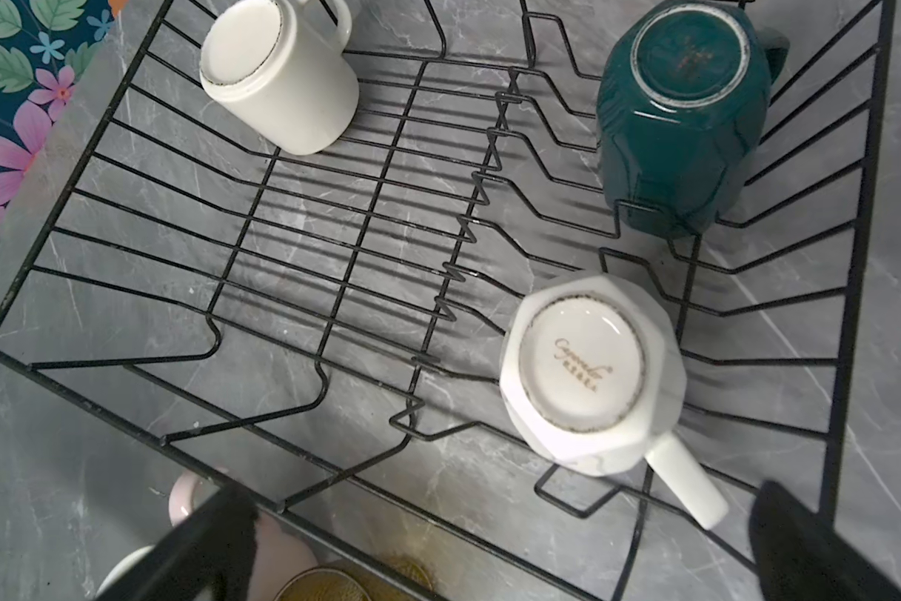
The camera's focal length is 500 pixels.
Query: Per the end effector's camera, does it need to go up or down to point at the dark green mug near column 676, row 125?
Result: Up
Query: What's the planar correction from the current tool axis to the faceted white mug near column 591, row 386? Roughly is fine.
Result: 4cm to the right / 4cm down
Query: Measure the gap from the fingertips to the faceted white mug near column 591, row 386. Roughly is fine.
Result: 9cm
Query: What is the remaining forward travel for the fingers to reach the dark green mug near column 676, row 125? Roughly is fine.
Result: 14cm
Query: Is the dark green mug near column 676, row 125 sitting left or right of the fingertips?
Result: Right
